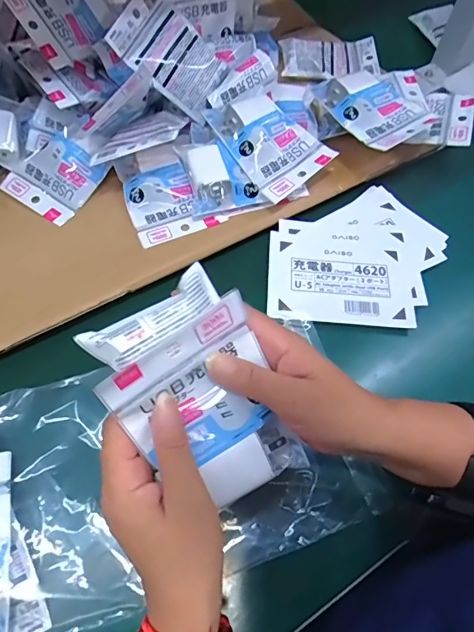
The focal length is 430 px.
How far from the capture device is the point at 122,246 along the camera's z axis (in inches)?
19.82

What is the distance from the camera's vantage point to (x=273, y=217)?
47.8cm

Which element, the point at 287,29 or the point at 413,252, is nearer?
the point at 413,252

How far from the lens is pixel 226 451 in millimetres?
265

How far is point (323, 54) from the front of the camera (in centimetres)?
60.6

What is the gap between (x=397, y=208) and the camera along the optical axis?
0.499m

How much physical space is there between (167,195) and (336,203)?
19.2cm

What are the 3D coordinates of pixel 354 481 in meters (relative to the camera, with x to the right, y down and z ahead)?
(0.099, 0.138, 0.362)

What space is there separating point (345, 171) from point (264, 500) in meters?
0.378

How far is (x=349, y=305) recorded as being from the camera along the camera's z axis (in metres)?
0.436

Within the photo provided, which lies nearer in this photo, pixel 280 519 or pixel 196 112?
pixel 280 519

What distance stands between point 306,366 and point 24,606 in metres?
0.272

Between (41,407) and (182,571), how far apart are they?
0.701 ft

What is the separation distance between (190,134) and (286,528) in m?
0.433

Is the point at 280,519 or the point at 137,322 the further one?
the point at 280,519

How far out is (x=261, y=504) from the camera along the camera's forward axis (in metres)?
0.351

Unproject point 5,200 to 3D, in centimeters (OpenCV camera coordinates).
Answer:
(-26.4, -13.2, 49.2)

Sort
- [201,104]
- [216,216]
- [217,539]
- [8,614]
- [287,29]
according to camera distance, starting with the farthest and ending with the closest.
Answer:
[287,29] → [201,104] → [216,216] → [8,614] → [217,539]

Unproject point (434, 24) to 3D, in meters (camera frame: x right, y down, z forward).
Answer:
(0.312, -0.459, 0.681)

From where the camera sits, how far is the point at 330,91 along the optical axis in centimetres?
50.4

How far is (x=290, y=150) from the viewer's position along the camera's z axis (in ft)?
1.590

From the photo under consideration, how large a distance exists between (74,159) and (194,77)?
0.553ft

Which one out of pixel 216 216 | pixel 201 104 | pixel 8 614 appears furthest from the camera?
pixel 201 104
